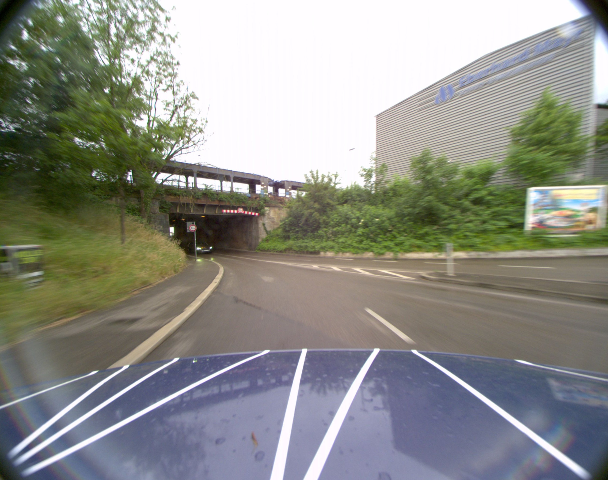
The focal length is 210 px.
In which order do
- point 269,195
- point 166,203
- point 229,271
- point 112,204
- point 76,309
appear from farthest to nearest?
point 269,195 > point 166,203 > point 112,204 > point 229,271 > point 76,309

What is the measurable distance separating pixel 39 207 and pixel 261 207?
17002 millimetres

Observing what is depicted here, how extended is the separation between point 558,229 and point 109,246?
22318 millimetres

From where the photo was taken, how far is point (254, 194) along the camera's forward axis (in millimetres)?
25064

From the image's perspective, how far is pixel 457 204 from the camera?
643 inches

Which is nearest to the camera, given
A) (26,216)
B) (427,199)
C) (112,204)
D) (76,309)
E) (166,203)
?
(76,309)

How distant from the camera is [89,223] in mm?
9747

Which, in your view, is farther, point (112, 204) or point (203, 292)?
point (112, 204)

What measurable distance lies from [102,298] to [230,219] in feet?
87.0

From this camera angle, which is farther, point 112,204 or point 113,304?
point 112,204

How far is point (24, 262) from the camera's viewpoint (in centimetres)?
489

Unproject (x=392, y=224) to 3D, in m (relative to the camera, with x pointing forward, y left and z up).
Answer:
(15.94, -6.55, 1.36)

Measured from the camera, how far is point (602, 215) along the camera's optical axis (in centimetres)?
1195

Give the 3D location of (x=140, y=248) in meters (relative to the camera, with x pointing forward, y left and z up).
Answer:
(9.75, 7.54, -0.28)

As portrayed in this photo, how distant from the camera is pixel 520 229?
515 inches

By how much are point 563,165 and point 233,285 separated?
19.8m

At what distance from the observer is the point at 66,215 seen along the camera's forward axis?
9291mm

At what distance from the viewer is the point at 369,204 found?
19797 millimetres

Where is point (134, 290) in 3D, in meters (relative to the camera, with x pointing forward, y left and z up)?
(6.00, 4.80, -1.34)

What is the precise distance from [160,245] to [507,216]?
836 inches

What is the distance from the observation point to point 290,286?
24.6ft

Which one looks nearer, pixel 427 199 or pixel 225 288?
pixel 225 288

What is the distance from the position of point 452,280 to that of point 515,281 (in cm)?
241
